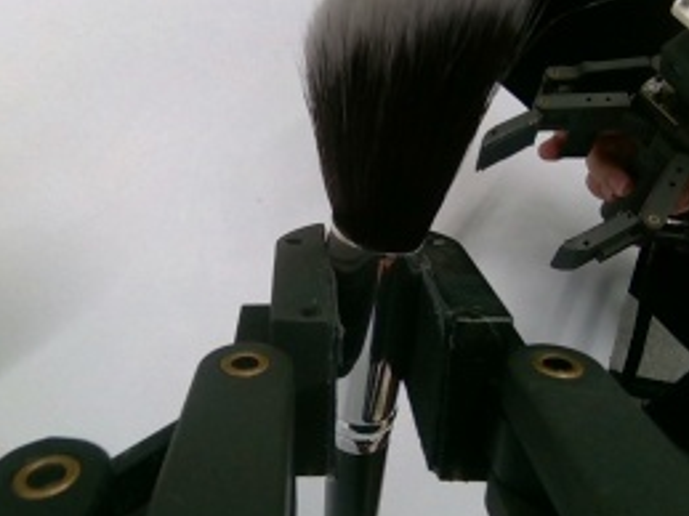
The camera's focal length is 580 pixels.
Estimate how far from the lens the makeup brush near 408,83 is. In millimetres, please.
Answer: 80 millimetres
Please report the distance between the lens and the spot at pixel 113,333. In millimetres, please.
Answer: 232 millimetres
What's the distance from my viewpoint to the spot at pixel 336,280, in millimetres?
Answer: 93 millimetres
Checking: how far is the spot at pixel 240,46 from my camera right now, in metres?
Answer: 0.384 metres
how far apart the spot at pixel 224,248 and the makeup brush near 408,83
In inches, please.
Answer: 8.6 inches
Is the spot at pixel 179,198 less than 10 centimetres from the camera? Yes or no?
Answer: no
